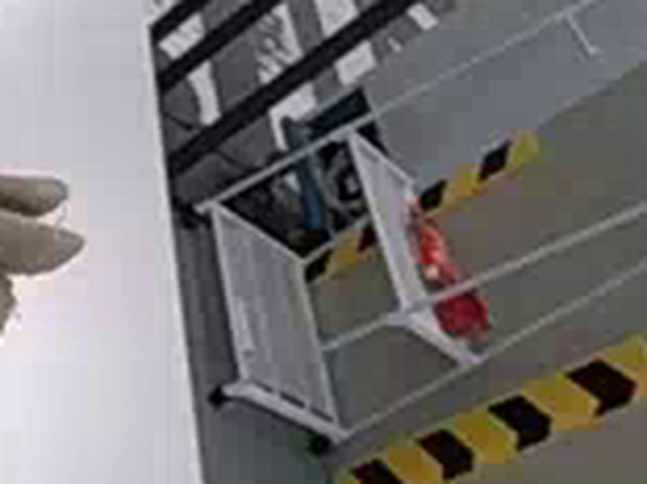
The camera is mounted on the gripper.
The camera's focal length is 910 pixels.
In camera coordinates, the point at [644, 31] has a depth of 229.6cm.
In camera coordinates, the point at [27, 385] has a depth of 41.5cm.
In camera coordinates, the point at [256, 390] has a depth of 204.9cm.
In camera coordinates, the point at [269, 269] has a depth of 240.4cm.
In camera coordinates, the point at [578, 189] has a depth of 221.6cm.
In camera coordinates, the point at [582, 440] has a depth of 216.3cm.
